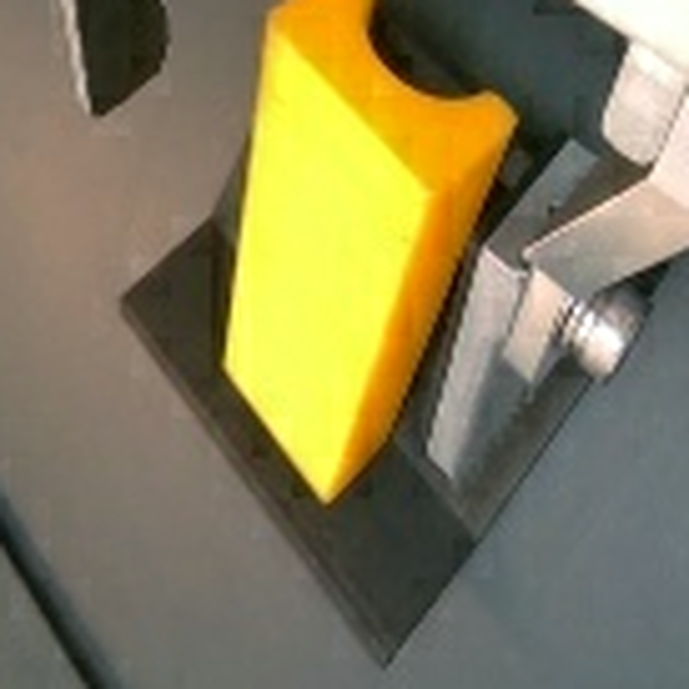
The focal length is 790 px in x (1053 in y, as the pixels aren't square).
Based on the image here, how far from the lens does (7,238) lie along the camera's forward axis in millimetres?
320

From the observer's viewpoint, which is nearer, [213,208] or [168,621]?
[213,208]

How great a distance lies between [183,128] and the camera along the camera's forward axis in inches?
10.99

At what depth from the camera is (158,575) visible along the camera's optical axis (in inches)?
11.66

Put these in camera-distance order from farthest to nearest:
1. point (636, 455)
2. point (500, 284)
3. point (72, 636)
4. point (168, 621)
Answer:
point (72, 636) > point (168, 621) > point (636, 455) > point (500, 284)

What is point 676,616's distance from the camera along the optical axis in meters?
0.223

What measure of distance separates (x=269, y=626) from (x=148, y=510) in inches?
2.34

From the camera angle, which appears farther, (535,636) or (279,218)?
(535,636)

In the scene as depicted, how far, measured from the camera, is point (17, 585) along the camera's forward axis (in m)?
0.314

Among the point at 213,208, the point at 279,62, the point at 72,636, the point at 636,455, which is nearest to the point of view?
the point at 279,62

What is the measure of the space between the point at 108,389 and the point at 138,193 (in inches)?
2.34

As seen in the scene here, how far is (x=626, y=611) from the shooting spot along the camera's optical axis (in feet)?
0.747

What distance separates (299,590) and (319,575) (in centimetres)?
4.7

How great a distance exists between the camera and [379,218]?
0.536 feet

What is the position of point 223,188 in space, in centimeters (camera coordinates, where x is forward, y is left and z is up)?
(26.6, 4.1, 4.0)

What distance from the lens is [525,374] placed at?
0.123 metres

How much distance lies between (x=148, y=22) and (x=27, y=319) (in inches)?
7.59

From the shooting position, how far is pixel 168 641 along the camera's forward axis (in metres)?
0.296

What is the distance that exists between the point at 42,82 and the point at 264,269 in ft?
0.519

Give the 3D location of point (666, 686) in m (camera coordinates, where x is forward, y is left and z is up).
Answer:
(0.224, -0.087, -0.070)

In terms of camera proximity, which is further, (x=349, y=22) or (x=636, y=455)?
(x=636, y=455)

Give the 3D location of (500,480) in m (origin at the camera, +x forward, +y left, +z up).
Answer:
(0.233, -0.044, -0.030)
